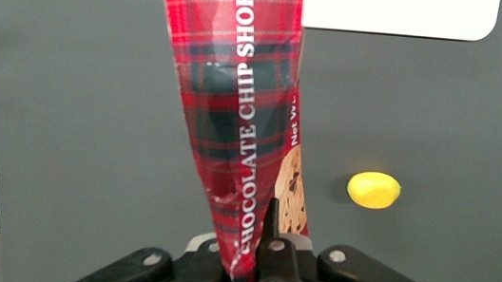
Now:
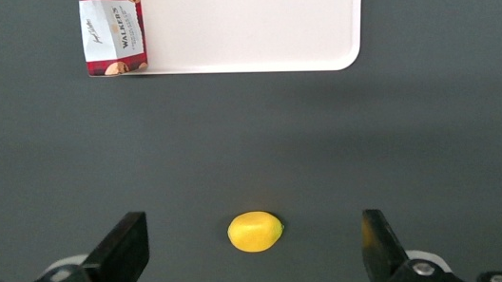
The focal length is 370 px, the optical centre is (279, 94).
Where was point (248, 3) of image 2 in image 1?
out of view
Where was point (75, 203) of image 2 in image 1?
hidden
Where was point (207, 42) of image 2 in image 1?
[359, 3]
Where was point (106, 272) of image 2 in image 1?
on the gripper
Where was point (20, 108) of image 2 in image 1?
[165, 51]
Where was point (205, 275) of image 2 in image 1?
[315, 236]
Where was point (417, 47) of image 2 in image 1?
out of view
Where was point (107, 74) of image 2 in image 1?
hidden
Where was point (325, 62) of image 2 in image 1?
[463, 32]
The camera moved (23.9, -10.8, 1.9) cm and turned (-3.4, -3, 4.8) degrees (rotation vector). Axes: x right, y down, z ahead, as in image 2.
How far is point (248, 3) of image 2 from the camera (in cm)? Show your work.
Same point in image 1: out of view, so can't triangulate
Depth ≈ 51.2 cm
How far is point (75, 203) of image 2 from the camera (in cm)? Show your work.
Same point in image 1: hidden, so can't triangulate
Depth ≈ 59.0 cm
